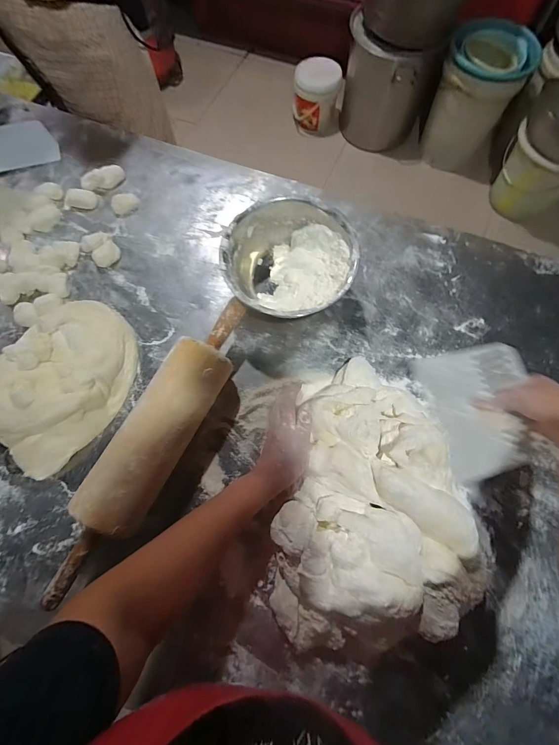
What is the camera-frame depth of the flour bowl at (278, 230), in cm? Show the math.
Edges: (219, 258), (359, 258)
Actual size parallel to the image plane ≈ 21.7 cm
Apparent size = 359 − 219 = 140 px
Focal length ≈ 320 px
Depth = focal length × actual size ÷ apparent size = 320 × 21.7 ÷ 140 = 49.6 cm
